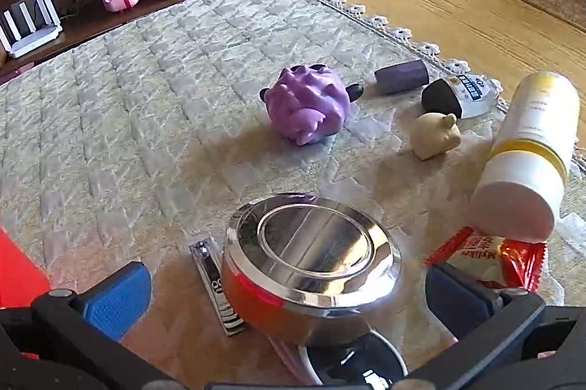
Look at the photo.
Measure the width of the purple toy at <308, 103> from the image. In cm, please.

4.8 cm.

